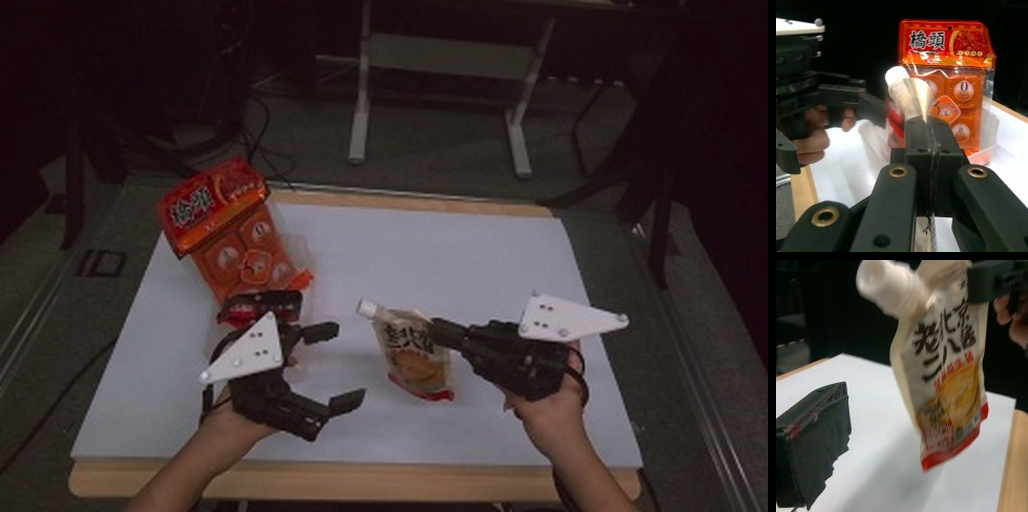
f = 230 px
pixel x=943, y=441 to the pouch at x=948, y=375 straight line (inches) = 2.1
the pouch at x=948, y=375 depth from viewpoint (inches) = 6.1
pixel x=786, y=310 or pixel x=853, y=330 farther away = pixel x=786, y=310
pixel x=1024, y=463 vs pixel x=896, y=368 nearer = pixel x=896, y=368
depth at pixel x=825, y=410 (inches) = 3.2
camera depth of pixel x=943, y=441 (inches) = 6.9
